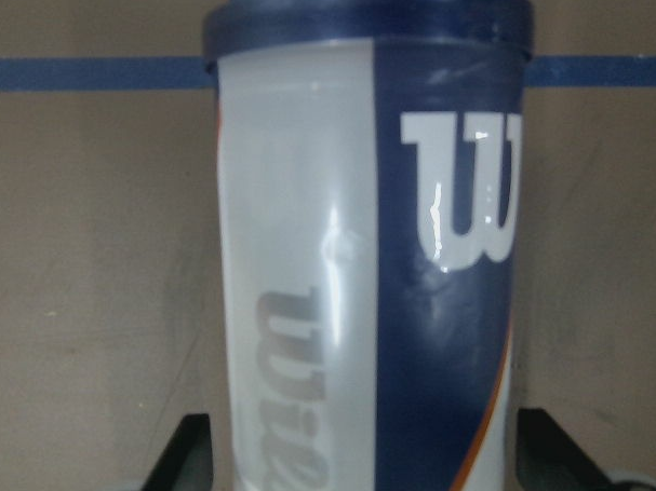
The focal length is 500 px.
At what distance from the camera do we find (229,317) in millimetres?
118

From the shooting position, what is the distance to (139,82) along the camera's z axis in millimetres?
158

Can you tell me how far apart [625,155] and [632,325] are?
61 millimetres

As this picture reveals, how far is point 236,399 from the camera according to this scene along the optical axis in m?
0.12

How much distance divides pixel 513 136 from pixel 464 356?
0.153 feet

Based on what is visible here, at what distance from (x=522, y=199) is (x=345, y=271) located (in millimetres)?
99

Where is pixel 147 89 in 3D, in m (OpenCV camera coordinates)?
(-0.057, -0.050, 0.158)

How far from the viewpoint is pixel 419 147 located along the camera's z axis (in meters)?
0.09

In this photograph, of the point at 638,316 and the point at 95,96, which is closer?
the point at 95,96

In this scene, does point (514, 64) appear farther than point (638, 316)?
No

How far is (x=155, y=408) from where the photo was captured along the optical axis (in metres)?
0.18

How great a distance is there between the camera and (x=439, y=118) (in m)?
0.09

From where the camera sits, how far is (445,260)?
0.324 ft

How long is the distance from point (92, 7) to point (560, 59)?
0.490ft

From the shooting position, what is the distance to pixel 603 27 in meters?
0.16

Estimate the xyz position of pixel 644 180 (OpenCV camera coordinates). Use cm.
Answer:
(10.9, -2.2, 17.3)

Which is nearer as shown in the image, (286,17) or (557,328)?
(286,17)

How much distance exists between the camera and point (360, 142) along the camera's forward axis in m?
0.09

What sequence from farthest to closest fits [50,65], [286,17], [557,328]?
[557,328] > [50,65] > [286,17]

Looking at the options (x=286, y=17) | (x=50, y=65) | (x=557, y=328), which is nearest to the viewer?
(x=286, y=17)

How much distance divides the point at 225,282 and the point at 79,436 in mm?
105

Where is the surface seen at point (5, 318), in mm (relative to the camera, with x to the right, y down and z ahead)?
(-109, 25, 168)

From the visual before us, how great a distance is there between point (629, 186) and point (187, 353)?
0.16 metres
